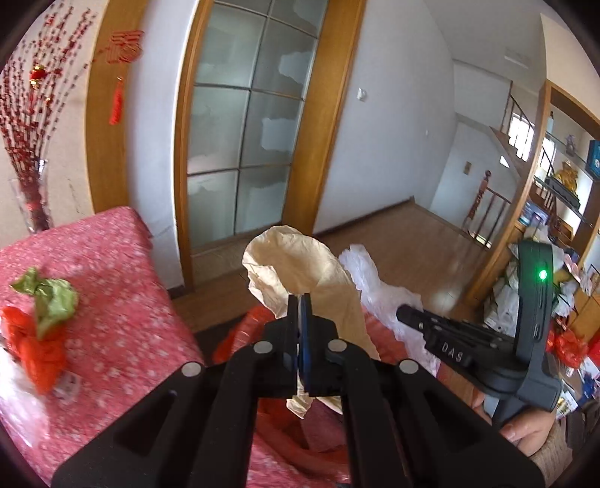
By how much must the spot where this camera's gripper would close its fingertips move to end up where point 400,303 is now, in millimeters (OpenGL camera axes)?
(109, -27, -92)

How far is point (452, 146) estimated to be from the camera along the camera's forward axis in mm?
3859

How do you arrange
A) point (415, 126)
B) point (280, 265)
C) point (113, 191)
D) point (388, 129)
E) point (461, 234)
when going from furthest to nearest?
point (461, 234) > point (415, 126) > point (388, 129) > point (113, 191) > point (280, 265)

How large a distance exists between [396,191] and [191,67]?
9.170 feet

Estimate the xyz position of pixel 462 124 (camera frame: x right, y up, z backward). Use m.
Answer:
(3.541, 2.587, -3.497)

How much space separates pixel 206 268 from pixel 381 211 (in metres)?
2.222

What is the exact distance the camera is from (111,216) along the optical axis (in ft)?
1.227

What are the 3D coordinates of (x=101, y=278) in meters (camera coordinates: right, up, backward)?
(-0.287, -0.048, -0.242)

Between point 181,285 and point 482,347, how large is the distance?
1.301 metres

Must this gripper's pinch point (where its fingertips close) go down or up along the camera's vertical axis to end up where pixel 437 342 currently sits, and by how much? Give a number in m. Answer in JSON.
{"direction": "down", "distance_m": 0.034}

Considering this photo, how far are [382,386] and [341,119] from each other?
1.615 m

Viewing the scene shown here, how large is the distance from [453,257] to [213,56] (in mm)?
2906

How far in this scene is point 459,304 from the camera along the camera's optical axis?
5.157 feet

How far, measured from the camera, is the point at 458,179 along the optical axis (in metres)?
3.987

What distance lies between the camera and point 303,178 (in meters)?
1.634

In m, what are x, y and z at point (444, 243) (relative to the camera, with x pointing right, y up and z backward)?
(1.898, 0.025, -2.558)

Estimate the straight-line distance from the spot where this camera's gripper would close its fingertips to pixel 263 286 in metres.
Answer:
0.024

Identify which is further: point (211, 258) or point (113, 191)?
point (211, 258)

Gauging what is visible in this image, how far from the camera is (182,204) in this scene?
90.7 cm

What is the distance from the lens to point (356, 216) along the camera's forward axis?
7.531ft

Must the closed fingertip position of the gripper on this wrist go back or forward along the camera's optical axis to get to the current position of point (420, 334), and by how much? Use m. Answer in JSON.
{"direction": "forward", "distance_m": 0.066}

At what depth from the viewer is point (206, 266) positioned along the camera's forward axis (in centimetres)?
142.4

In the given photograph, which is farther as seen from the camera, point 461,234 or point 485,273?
point 461,234

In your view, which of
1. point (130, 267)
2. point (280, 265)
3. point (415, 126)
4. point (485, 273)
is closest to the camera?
point (280, 265)

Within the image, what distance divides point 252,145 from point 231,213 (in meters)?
0.487

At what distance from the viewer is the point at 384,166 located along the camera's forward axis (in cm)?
218.6

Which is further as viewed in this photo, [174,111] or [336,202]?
[336,202]
